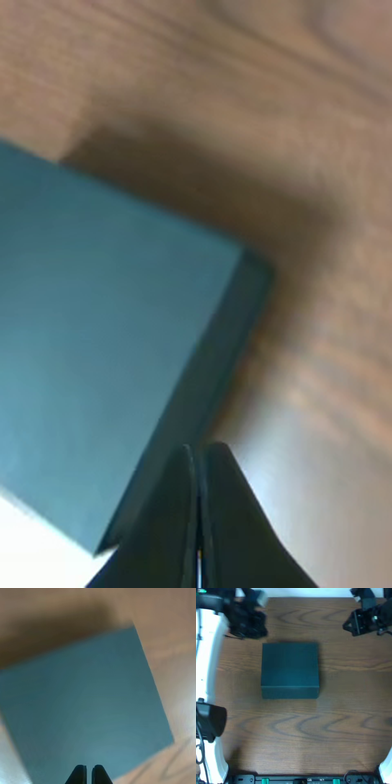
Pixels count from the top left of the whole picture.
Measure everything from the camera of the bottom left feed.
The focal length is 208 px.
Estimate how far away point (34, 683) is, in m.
0.23
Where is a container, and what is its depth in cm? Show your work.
Pixel: (81, 709)
Edge pixels: (13, 743), (153, 682)
Size in pixels = sqrt((153 - 13)**2 + (743 - 682)**2) = 153 px
True size ~ 20.1 cm
Depth = focal length * true size / size in pixels = 208 * 20.1 / 153 = 27.3 cm
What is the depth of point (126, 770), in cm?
28.7
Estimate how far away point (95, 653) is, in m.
0.26
